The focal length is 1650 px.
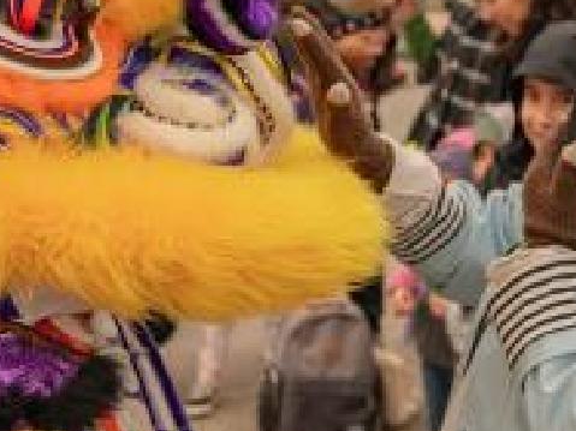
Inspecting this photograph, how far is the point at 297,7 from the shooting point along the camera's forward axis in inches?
92.0

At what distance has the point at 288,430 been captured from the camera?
4.71m

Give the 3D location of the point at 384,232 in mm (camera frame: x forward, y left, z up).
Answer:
(1845, -107, -19)

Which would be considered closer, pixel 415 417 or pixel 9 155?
pixel 9 155

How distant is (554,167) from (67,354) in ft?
1.88

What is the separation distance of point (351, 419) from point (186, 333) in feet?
4.18

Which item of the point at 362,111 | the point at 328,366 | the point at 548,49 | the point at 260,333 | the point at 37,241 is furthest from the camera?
the point at 260,333

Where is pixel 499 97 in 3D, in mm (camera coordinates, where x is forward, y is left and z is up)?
(4167, -530, 296)

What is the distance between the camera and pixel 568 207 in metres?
1.80

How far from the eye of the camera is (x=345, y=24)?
491 cm

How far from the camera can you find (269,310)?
1.75m

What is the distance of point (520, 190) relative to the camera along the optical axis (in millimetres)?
2340

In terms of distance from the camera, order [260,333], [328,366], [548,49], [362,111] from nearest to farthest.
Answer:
[362,111] < [548,49] < [328,366] < [260,333]

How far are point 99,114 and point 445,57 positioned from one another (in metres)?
2.86

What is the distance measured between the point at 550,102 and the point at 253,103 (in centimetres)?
163

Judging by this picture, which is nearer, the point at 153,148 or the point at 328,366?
the point at 153,148

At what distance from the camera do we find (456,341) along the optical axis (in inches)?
153

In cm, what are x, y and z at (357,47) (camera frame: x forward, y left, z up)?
(488, -21, 50)

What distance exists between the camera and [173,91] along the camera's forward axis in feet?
5.94

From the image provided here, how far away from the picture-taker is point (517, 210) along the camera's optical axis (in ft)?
7.58

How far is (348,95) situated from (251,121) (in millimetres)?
260

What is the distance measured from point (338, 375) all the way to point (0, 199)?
306 cm

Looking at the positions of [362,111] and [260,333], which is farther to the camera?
[260,333]
